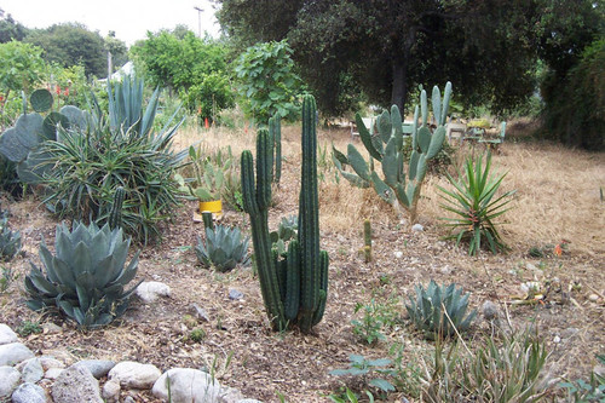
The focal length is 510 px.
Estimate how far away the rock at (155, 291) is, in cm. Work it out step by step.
Edge pixels: (135, 291), (171, 291)
Actual size: about 21.5 cm
Size in the image = 171 - 135 = 36 px
Depth = focal length * actual size / size in the image = 510 * 21.5 / 36 = 304.6 cm
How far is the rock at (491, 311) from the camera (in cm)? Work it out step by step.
Edge pixels: (490, 300), (490, 320)
Actual size: about 13.2 cm
Size in the image = 320 - 300 = 20 px
Depth = focal length * actual size / size in the image = 510 * 13.2 / 20 = 336.6 cm
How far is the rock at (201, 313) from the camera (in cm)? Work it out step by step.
Edge pixels: (192, 304), (209, 321)
Actual size: about 13.6 cm
Size in the image = sqrt((209 - 192)^2 + (321 - 304)^2) = 24 px
Depth = focal length * actual size / size in the image = 510 * 13.6 / 24 = 289.0 cm
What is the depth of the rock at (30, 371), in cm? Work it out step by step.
Edge pixels: (34, 357), (34, 383)
Actual size: about 10.3 cm
Size in the image = 383 - 357 = 26 px
Depth = focal length * actual size / size in the image = 510 * 10.3 / 26 = 202.0 cm
